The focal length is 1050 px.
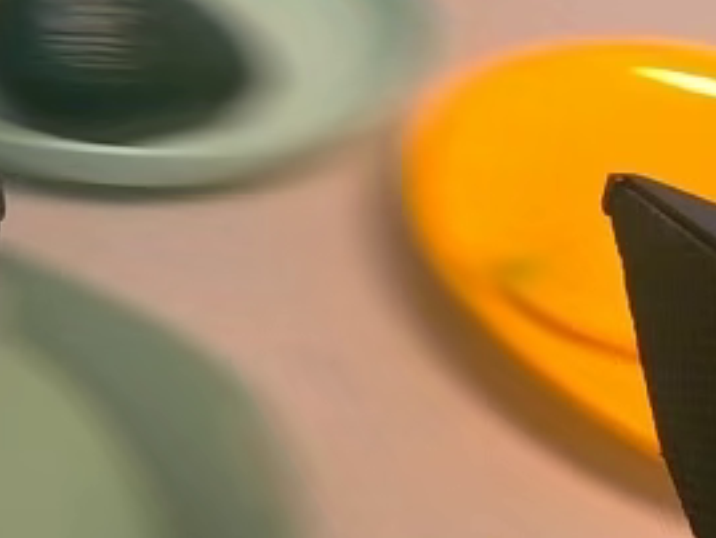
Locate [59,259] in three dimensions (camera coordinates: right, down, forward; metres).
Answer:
(-0.079, -0.002, 0.273)

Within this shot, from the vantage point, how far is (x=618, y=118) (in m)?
0.347

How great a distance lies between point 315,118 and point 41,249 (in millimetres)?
98

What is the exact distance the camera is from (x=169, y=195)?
29.9cm

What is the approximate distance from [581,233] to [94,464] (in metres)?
0.152

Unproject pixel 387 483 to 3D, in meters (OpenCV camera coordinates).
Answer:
(0.006, 0.047, 0.240)

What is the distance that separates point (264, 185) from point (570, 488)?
0.122 metres

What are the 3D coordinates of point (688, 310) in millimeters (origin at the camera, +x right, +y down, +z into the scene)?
(33, 4, 113)

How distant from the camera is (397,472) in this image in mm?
243

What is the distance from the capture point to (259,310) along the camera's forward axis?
0.273 metres

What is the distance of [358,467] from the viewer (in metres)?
0.242

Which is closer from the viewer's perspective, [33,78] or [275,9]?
[33,78]

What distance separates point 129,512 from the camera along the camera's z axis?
0.223 m

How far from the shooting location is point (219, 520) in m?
0.225

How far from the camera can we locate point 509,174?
0.318 m

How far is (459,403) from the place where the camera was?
261 millimetres

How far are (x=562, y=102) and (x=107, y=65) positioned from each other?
0.148 m

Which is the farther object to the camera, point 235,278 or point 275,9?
point 275,9

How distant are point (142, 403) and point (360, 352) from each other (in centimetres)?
5.7

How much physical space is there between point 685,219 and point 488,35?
28.5 cm
